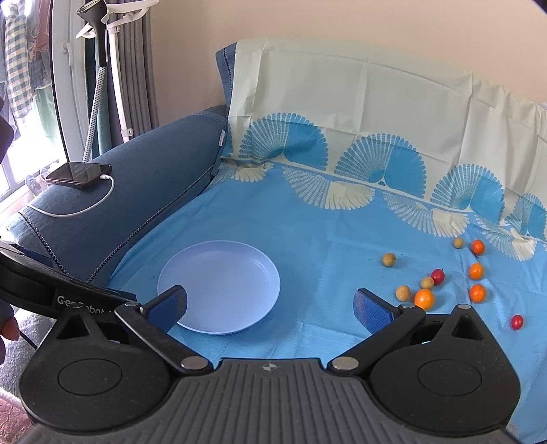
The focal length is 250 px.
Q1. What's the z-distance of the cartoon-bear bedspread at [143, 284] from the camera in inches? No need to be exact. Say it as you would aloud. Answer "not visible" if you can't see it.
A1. not visible

Q2. Checking: how far is the spot at [149, 271] from my camera right now in inches? No need to be exact. Say it as you would aloud.
A2. Sixteen inches

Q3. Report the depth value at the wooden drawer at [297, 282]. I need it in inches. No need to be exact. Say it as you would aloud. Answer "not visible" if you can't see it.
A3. not visible

Q4. Determine the distance from the spot at [275, 47] to the spot at [128, 274]. I need it in inches. No need to be exact. Say it as you would aloud.
A4. Twenty-seven inches

Q5. Is a round pale-blue plate visible?
A5. Yes

